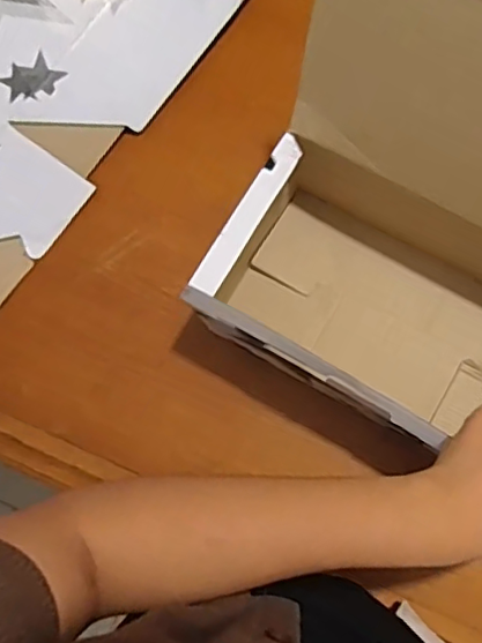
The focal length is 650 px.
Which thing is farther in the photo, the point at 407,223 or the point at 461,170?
the point at 407,223

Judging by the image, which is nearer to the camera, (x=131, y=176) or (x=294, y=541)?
(x=294, y=541)

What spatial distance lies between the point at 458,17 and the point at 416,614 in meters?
0.410

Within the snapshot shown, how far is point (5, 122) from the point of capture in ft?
1.892

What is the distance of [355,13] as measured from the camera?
15.54 inches

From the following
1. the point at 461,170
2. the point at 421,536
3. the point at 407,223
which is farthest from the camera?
the point at 407,223

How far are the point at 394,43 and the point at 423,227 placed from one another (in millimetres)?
181

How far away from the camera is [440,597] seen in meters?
0.471

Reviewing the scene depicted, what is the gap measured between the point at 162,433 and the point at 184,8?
374 millimetres

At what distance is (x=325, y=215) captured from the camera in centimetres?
55.9

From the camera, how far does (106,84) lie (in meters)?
0.589

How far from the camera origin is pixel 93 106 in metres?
0.591

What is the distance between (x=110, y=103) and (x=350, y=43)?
0.850 ft

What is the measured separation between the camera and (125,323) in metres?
0.573

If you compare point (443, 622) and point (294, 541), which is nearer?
point (294, 541)

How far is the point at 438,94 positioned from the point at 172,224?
264mm

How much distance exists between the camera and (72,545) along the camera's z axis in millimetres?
319

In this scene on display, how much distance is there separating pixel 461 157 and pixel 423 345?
6.48 inches

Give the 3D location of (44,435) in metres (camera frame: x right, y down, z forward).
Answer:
(-0.154, 0.093, 0.561)

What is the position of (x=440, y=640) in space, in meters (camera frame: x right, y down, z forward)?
(0.148, 0.235, 0.460)

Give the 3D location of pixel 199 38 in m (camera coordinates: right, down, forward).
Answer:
(-0.034, -0.256, 0.596)

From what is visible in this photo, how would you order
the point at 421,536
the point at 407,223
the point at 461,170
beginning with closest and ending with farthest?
the point at 421,536 < the point at 461,170 < the point at 407,223

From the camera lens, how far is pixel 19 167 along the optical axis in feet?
1.913
